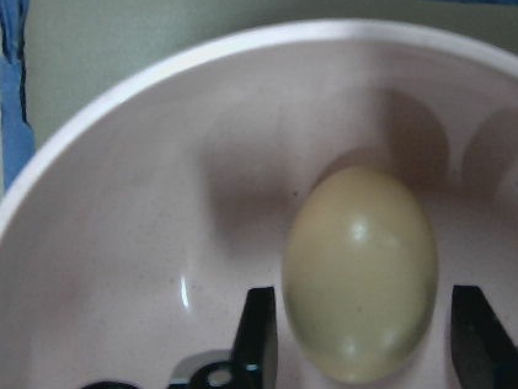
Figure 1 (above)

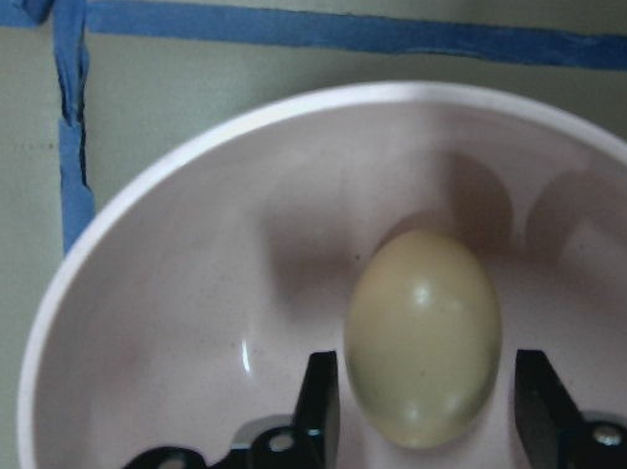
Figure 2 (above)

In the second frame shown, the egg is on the right.
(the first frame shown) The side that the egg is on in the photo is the right.
